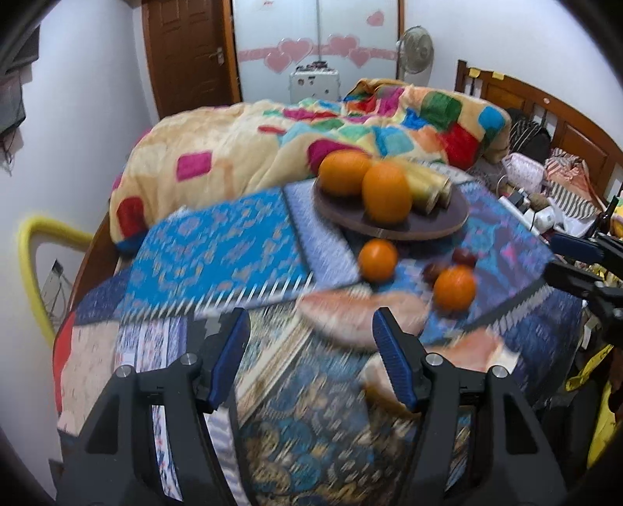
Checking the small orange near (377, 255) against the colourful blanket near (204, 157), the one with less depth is the small orange.
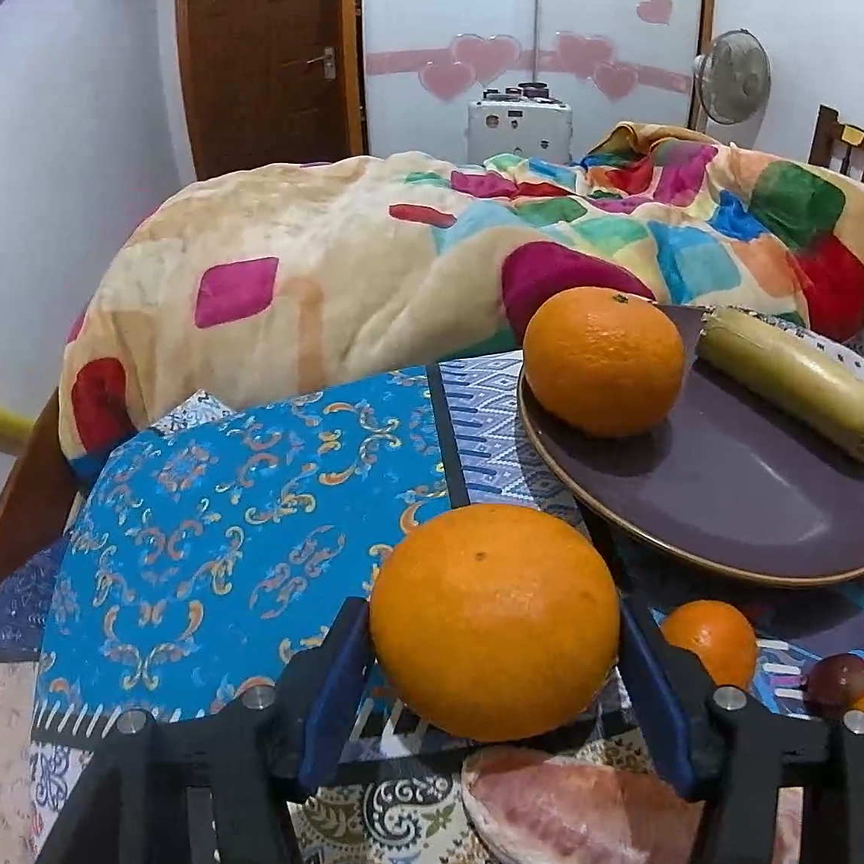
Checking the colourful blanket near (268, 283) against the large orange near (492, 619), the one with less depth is the large orange.
